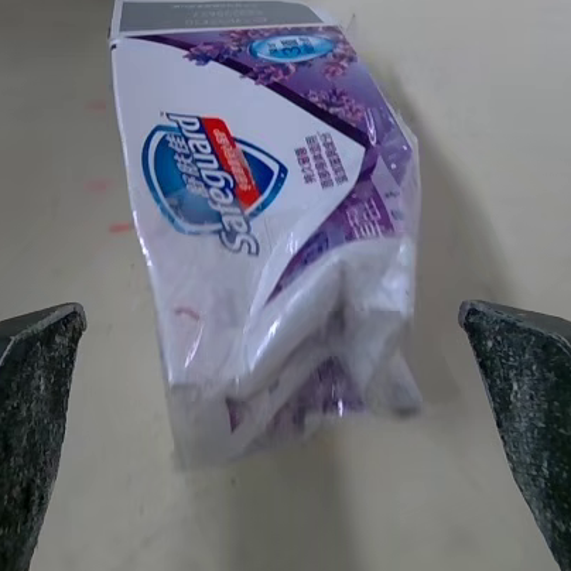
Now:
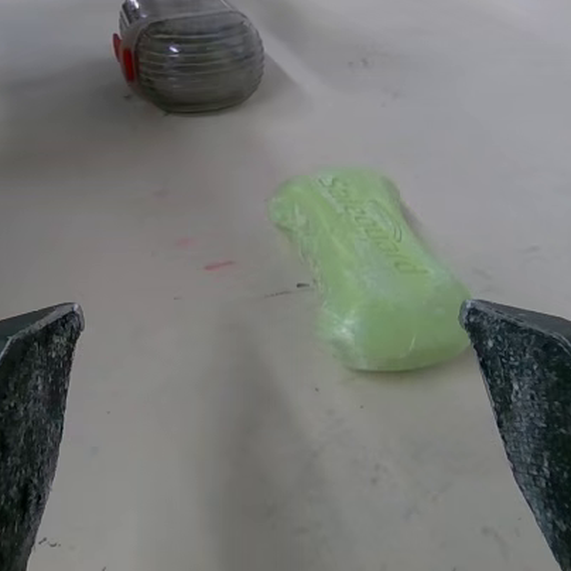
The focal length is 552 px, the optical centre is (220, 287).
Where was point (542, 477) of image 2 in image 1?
on the gripper
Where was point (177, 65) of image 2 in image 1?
out of view
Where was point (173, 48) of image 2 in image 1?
out of view
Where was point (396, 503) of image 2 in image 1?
out of view
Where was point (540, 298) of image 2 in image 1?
hidden
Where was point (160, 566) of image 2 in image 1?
out of view
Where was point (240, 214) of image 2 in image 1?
hidden
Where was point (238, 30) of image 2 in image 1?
out of view
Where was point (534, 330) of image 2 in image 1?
on the gripper
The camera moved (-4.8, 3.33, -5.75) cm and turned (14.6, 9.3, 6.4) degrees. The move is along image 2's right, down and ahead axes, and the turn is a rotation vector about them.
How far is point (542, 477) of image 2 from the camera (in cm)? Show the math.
Match in image 1: it moves with the camera, so can't triangulate
Estimated depth ~ 7.8 cm
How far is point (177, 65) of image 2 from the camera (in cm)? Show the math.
Match in image 1: out of view, so can't triangulate
Estimated depth ~ 26.7 cm
